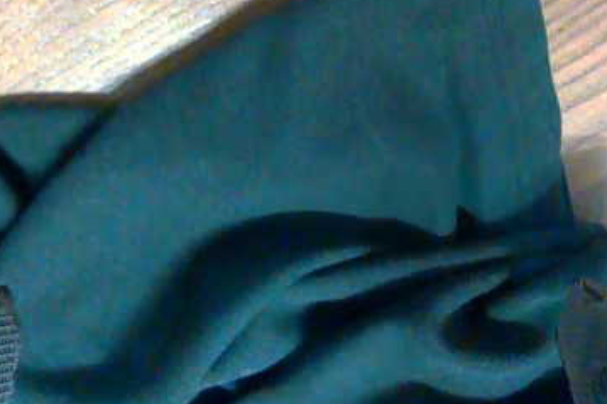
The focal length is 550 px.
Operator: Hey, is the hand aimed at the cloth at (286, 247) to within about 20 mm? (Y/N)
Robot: N
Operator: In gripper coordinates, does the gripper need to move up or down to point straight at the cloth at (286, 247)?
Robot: down
